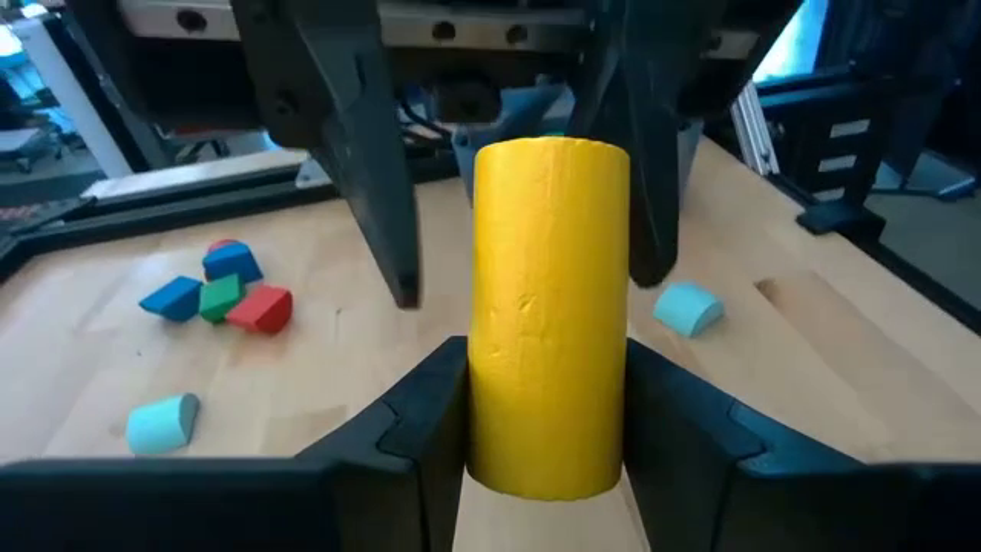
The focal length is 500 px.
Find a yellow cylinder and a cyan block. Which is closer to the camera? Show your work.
Yellow cylinder: pixel (546, 351), depth ~ 8.1 cm
Cyan block: pixel (690, 307), depth ~ 31.4 cm
Depths: 8.1 < 31.4
Answer: yellow cylinder
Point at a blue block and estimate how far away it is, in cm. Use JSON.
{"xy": [172, 301], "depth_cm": 37.8}
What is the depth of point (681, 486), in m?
0.072
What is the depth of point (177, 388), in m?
0.334
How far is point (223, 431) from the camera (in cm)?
29.9
